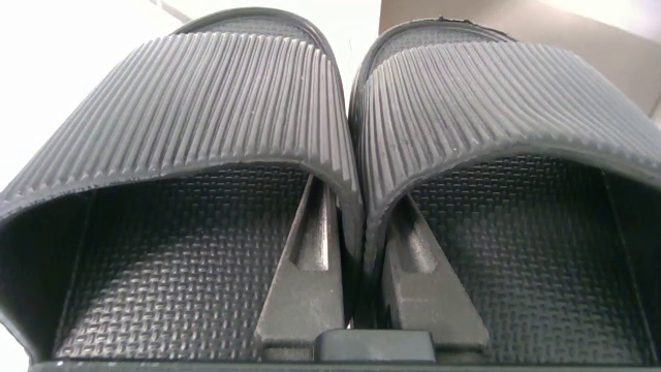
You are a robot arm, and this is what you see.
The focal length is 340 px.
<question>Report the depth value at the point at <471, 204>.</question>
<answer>Depth: 4.3 in.</answer>
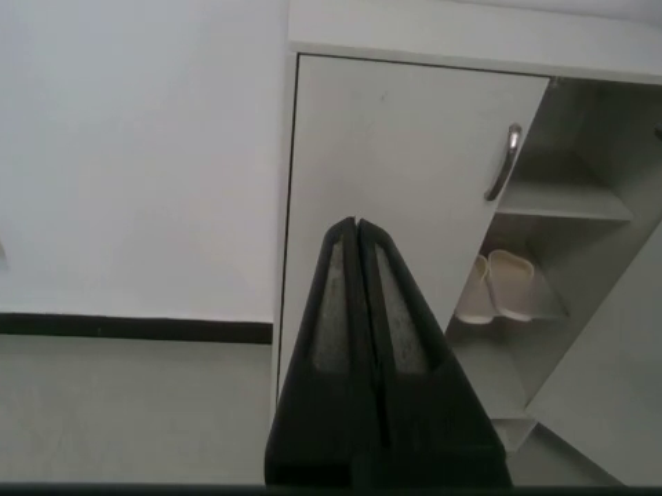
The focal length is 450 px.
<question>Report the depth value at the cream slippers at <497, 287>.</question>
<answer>Depth: 28.9 in.</answer>
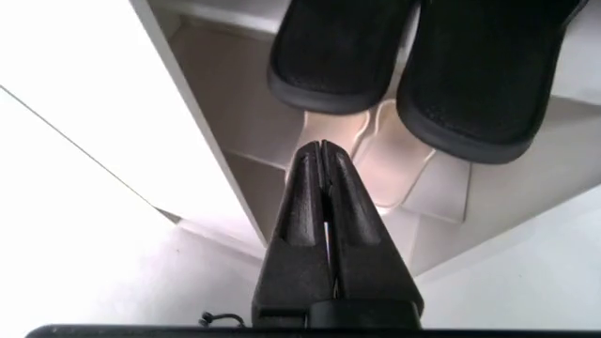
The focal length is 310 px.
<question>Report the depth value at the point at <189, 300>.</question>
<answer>Depth: 24.3 in.</answer>
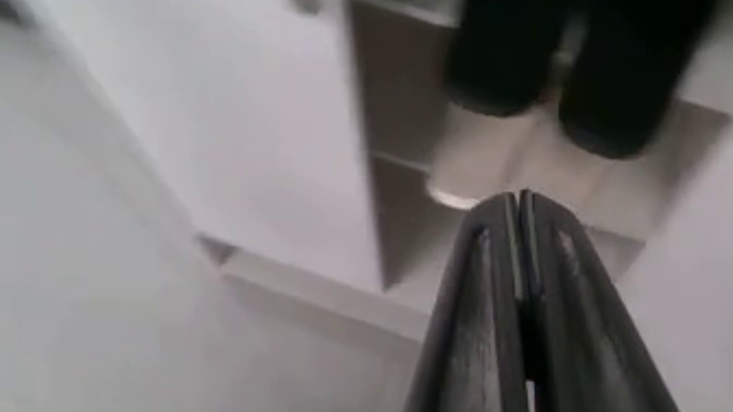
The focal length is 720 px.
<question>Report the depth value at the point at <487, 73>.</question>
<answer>Depth: 19.1 in.</answer>
